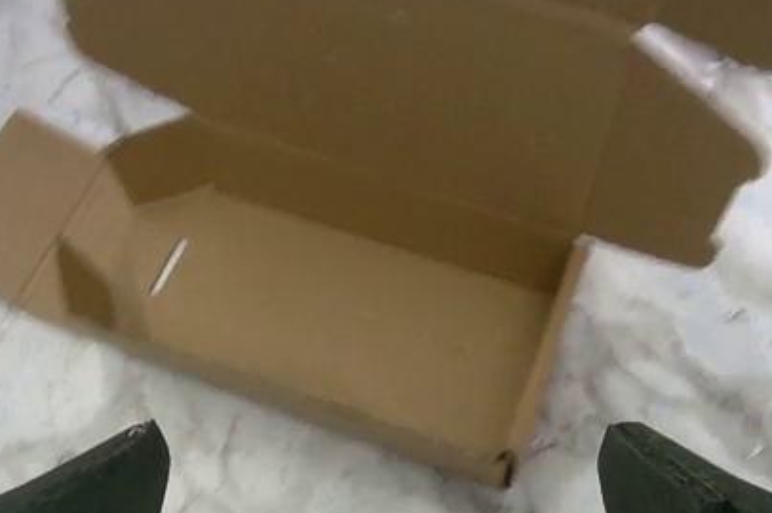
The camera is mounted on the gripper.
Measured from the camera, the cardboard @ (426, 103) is 25.6 centimeters away.
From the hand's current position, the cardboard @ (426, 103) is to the right.
